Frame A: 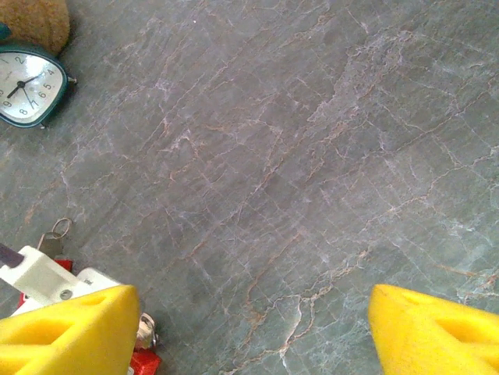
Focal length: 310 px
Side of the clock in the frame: left.
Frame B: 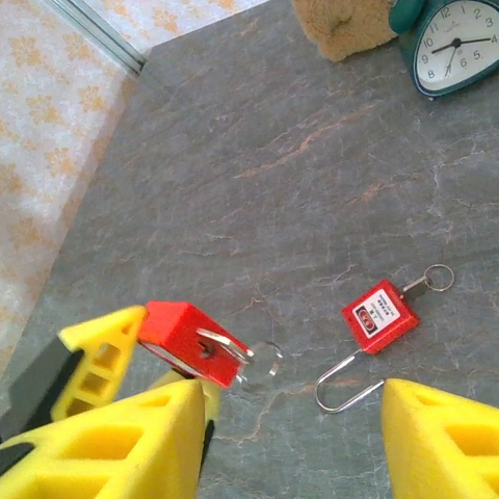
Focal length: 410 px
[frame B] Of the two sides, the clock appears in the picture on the right.
